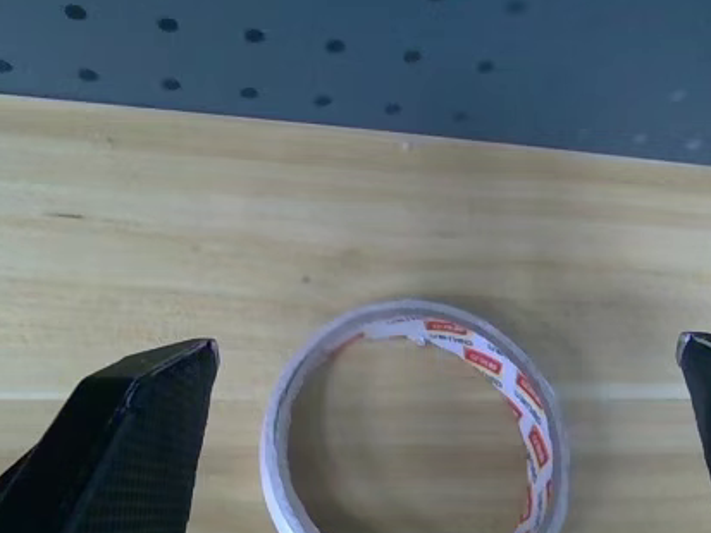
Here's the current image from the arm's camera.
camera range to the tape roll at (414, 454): 8 in.
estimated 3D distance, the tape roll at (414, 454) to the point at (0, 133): 7 in.
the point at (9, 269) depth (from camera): 8 in.
